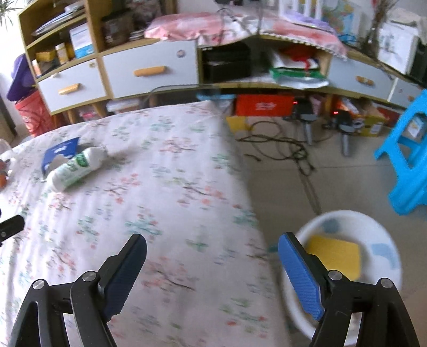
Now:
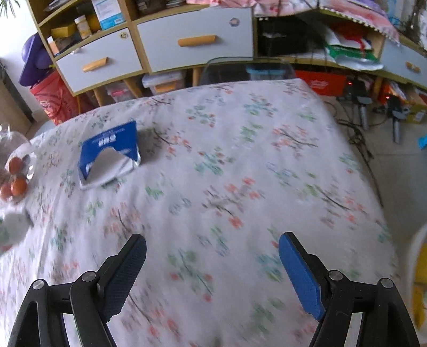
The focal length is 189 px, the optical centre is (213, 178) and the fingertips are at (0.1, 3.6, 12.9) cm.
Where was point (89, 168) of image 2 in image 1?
[47, 167]
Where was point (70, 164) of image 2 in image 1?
[37, 166]
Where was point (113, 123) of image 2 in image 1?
[67, 138]
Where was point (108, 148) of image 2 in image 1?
[60, 154]
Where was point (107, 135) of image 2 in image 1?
[61, 146]
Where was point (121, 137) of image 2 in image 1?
[69, 147]
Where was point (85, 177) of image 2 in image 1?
[44, 173]
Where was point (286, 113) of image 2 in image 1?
[180, 128]
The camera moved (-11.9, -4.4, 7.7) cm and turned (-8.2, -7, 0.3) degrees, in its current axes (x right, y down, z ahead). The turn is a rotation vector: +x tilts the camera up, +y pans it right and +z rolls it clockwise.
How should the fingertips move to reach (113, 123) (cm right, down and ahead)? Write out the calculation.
Same point in image 1: (67, 138)
Lens distortion: too large to triangulate
Estimated depth ≈ 26.6 cm
Right of the camera ≈ -16.2 cm
Down from the camera ≈ -8.9 cm
From the fingertips = (right, down, depth) − fingertips = (-16.2, -8.9, 26.6) − (0.1, 3.6, 12.9) = (-16.3, -12.5, 13.7) cm
Would the fingertips close on that exact spot? no
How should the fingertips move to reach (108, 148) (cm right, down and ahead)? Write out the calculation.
Same point in image 1: (60, 154)
Lens distortion: too large to triangulate
Estimated depth ≈ 21.0 cm
Right of the camera ≈ -13.2 cm
Down from the camera ≈ -3.9 cm
From the fingertips = (right, down, depth) − fingertips = (-13.2, -3.9, 21.0) − (0.1, 3.6, 12.9) = (-13.3, -7.5, 8.1) cm
Would the fingertips close on that exact spot? no
